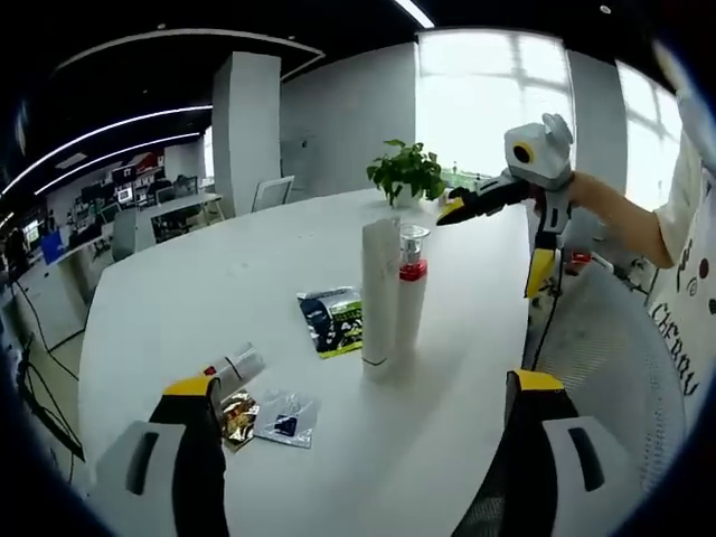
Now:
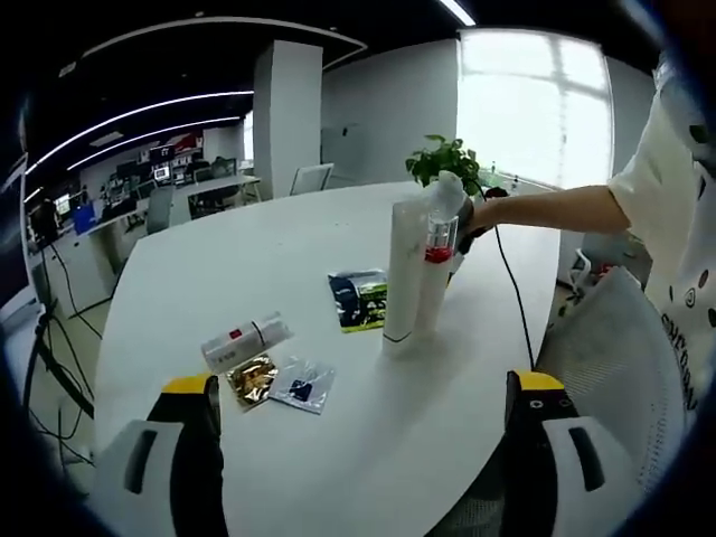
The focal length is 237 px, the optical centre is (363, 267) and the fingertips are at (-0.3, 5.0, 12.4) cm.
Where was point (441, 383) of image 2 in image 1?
[428, 403]
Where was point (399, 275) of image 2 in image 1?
[375, 297]
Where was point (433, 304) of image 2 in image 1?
[411, 324]
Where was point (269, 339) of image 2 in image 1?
[245, 374]
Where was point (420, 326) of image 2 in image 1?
[399, 347]
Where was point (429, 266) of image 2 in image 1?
[404, 285]
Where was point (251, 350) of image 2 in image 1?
[228, 387]
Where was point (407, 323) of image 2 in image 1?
[387, 346]
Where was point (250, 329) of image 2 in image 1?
[224, 365]
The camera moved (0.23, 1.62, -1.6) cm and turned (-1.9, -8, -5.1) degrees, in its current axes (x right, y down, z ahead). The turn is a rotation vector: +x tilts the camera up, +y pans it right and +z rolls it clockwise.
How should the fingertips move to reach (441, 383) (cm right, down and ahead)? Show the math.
In image 1: (428, 403)
Lens distortion: too large to triangulate
Estimated depth ≈ 23.8 cm
Right of the camera ≈ 9.0 cm
Down from the camera ≈ 13.4 cm
From the fingertips = (right, down, depth) − fingertips = (9.0, 13.4, 23.8) − (-0.3, 5.0, 12.4) = (9.3, 8.4, 11.4) cm
Would the fingertips close on that exact spot? no
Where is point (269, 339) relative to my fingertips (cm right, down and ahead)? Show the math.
In image 1: (245, 374)
Lens distortion: too large to triangulate
Estimated depth ≈ 28.3 cm
Right of the camera ≈ -12.4 cm
Down from the camera ≈ 9.5 cm
From the fingertips = (right, down, depth) − fingertips = (-12.4, 9.5, 28.3) − (-0.3, 5.0, 12.4) = (-12.1, 4.5, 15.9) cm
Would the fingertips close on that exact spot? no
